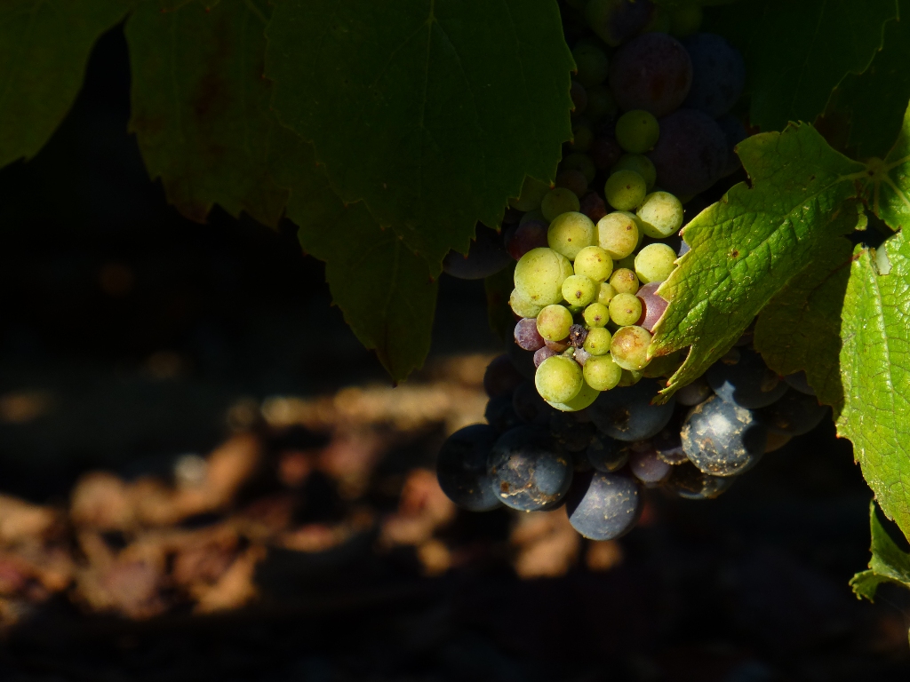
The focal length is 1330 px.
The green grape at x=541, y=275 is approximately 1.0 cm in width.
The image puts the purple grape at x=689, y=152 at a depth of 24.7 cm.
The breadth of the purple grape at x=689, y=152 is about 1.6 cm.
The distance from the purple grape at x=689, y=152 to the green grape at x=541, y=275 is 3.8 cm.
